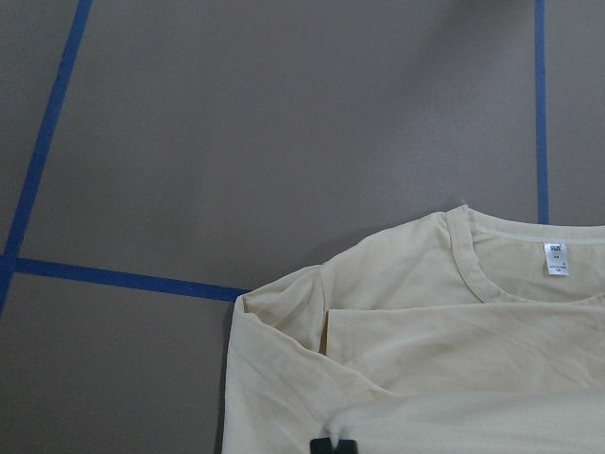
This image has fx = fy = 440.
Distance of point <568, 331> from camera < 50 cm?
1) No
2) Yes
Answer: 2
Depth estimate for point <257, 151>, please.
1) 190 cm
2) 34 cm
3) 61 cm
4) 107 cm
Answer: 2
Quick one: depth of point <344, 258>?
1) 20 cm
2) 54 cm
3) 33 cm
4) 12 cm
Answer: 3
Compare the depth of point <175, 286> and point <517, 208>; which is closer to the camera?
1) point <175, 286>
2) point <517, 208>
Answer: 1
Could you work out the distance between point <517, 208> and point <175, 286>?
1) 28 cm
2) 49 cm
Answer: 1
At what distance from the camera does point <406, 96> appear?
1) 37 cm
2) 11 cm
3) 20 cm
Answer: 1
